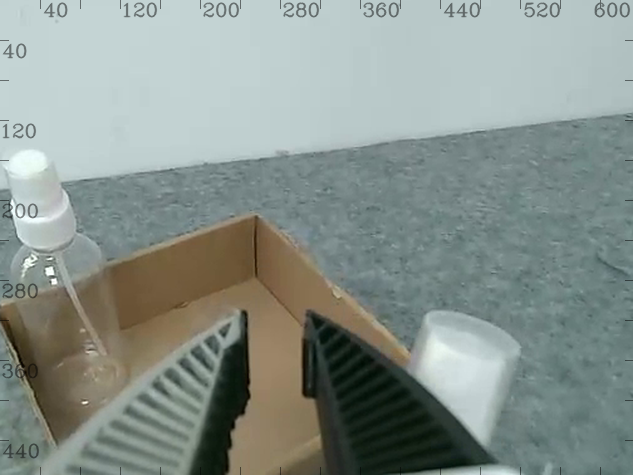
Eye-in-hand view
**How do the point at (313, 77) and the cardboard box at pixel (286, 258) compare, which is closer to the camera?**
cardboard box at pixel (286, 258)

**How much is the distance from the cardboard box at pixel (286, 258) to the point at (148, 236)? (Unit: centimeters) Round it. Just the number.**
15

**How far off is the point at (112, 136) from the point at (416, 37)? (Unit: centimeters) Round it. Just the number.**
32

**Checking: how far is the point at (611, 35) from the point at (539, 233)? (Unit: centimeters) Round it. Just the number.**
28

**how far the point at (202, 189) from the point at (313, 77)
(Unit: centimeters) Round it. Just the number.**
16

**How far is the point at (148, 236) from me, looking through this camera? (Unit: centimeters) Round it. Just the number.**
50

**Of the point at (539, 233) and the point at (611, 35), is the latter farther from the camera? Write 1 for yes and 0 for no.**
1

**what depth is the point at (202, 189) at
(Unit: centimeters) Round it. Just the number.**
55

